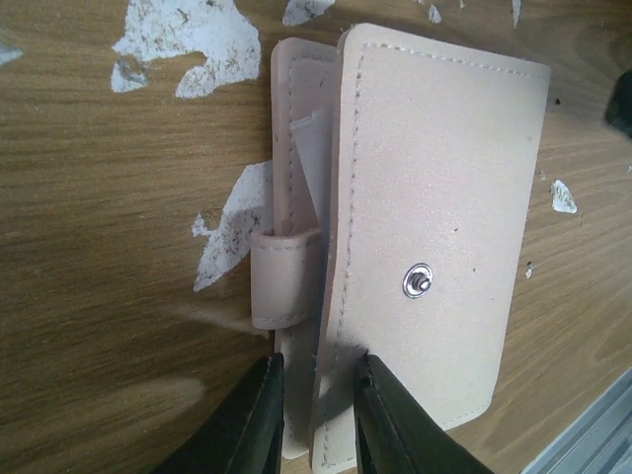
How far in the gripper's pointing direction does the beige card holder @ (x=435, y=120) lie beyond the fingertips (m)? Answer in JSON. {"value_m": 0.019}
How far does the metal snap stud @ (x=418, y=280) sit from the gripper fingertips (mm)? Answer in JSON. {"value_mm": 35}
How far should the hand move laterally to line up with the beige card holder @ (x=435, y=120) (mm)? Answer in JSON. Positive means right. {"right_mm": 27}
